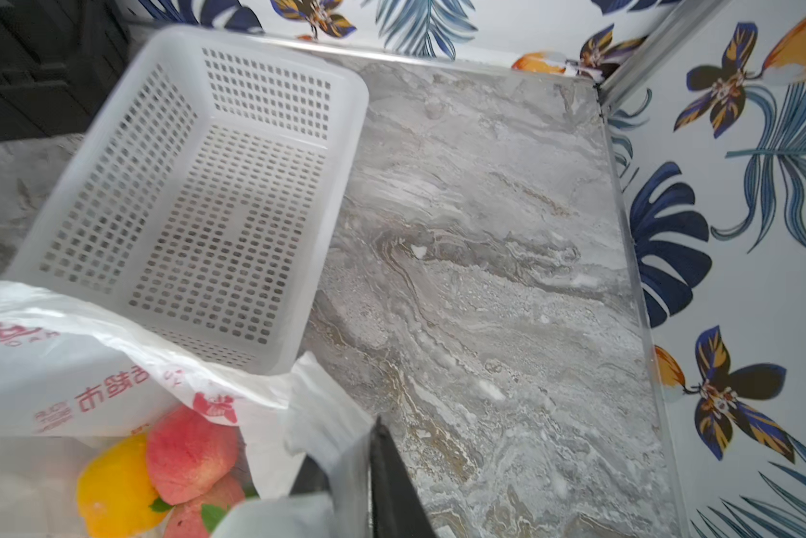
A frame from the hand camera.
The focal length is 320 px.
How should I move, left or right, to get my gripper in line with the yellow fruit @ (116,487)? left
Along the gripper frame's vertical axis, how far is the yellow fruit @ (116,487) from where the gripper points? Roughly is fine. Move 15 cm down.
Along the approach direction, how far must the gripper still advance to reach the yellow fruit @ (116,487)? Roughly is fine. About 8 cm along the axis.
